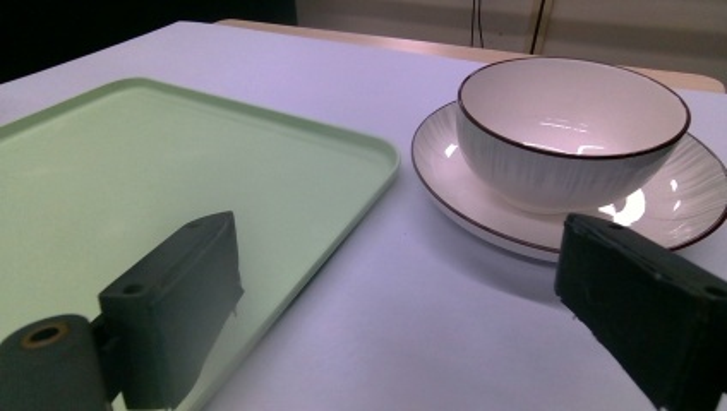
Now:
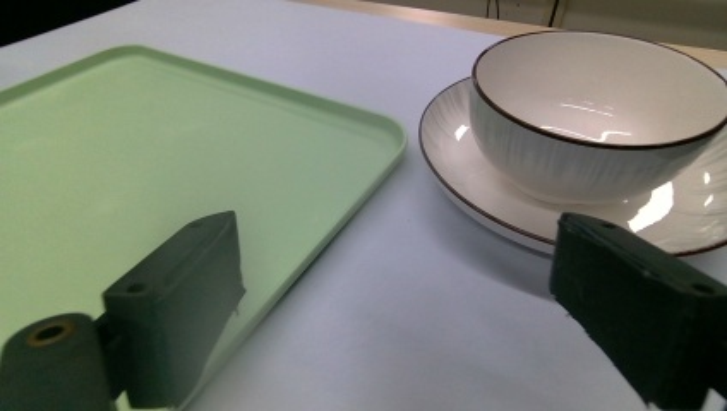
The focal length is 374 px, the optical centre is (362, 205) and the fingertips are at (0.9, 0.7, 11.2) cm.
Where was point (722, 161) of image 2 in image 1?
[690, 170]
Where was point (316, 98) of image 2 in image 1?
[314, 123]
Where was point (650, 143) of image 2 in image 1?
[620, 153]
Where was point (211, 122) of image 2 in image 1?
[215, 148]
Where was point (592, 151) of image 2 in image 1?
[567, 162]
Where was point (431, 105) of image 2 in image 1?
[421, 127]
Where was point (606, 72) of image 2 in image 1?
[578, 93]
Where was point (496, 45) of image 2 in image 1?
[478, 71]
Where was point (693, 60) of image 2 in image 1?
[652, 81]
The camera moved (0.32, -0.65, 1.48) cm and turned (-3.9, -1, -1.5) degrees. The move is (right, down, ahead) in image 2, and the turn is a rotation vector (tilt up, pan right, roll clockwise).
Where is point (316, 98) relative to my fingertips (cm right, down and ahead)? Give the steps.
Match in image 1: (314, 123)
Lens distortion: small
Corrected for the turn = (314, 123) rotated by (3.9, 1, 1.5) degrees = (322, 95)
Disparity in x = 322 − 316 = 6 px, too small to triangulate
Depth ≈ 30.6 cm
Right of the camera = (x − centre x) × depth / focal length = (316 − 362) × 30.6 / 374 = -3.8 cm
Down from the camera = (y − centre y) × depth / focal length = (98 − 205) × 30.6 / 374 = -8.8 cm
Offset = (right, down, depth) − fingertips = (-3.8, -8.8, 30.6) − (0.9, 0.7, 11.2) = (-4.7, -9.5, 19.4) cm
Between the fingers? no
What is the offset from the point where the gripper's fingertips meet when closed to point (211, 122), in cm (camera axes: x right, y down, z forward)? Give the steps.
Match in image 1: (215, 148)
Lens distortion: small
Corrected for the turn = (215, 148) rotated by (3.9, 1, 1.5) degrees = (222, 118)
Disparity in x = 222 − 211 = 11 px
Pixels from centre = 222 − 362 = -140 px
Depth = (focal length × move right − pixels from centre × move ahead) / disparity = (374 × 0.32 − (-140) × 1.48) / 11 = (119.68 − (-207.2)) / 11 = 326.88 / 11 = 29.7 cm
Right of the camera = (x − centre x) × depth / focal length = (211 − 362) × 29.7 / 374 = -12.0 cm
Down from the camera = (y − centre y) × depth / focal length = (122 − 205) × 29.7 / 374 = -6.6 cm
Offset = (right, down, depth) − fingertips = (-12.0, -6.6, 29.7) − (0.9, 0.7, 11.2) = (-12.9, -7.3, 18.5) cm
Between the fingers? no
